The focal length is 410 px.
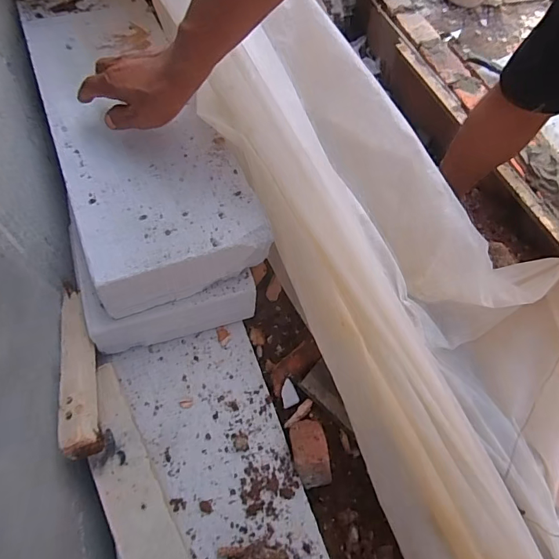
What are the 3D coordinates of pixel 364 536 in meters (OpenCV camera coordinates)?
(0.095, 0.287, 0.456)

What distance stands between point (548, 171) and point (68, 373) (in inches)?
45.49

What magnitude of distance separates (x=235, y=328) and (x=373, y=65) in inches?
52.91

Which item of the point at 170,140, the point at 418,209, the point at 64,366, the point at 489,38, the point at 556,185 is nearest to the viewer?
the point at 64,366

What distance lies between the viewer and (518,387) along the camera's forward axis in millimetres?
583

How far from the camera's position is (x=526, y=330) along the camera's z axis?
60.6 centimetres

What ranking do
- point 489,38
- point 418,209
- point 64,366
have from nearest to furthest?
point 64,366
point 418,209
point 489,38

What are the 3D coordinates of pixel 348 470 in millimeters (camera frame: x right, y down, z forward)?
(86, 240, 512)

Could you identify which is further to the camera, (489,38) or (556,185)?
(489,38)

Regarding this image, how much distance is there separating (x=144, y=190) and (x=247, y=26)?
0.672 feet

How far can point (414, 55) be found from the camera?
4.292 ft

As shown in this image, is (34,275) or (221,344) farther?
(221,344)

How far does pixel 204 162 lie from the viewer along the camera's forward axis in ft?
1.648

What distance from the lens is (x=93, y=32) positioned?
0.620 meters

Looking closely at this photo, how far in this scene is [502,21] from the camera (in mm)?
1442

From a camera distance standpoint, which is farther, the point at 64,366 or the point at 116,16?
the point at 116,16

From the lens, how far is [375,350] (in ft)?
1.448

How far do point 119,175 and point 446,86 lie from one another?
114.0cm

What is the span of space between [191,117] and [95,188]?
15.6 cm

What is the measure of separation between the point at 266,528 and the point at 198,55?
1.571 feet

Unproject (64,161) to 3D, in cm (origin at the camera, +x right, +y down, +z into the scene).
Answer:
(-25.2, -13.9, 47.9)

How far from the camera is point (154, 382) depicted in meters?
0.501

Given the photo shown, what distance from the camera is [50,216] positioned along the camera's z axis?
0.586 m
